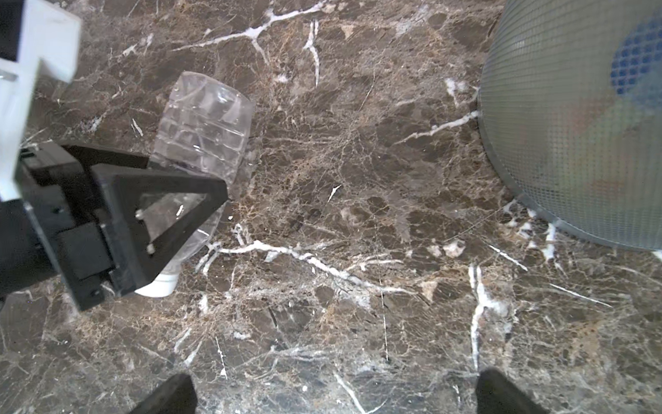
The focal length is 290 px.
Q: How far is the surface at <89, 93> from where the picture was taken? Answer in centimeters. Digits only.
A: 35.8
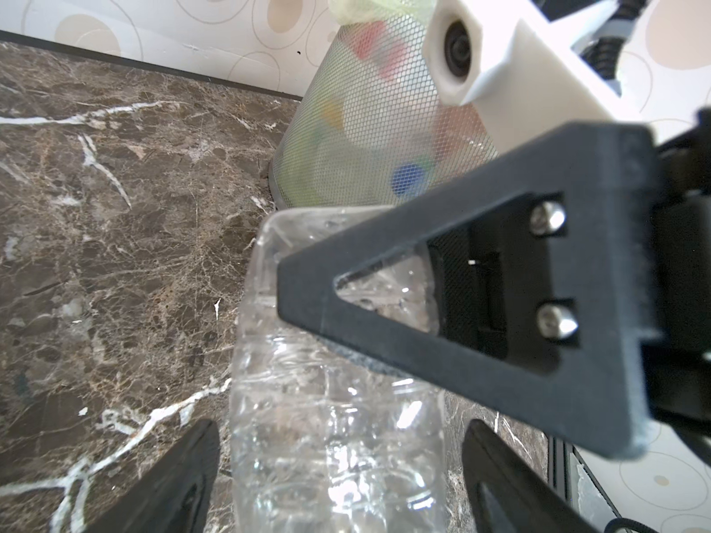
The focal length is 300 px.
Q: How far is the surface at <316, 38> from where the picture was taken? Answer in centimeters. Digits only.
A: 49.0
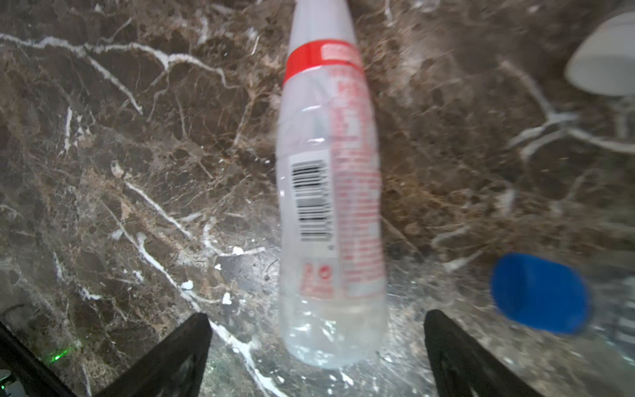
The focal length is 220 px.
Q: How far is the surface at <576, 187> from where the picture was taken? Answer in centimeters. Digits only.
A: 12.1
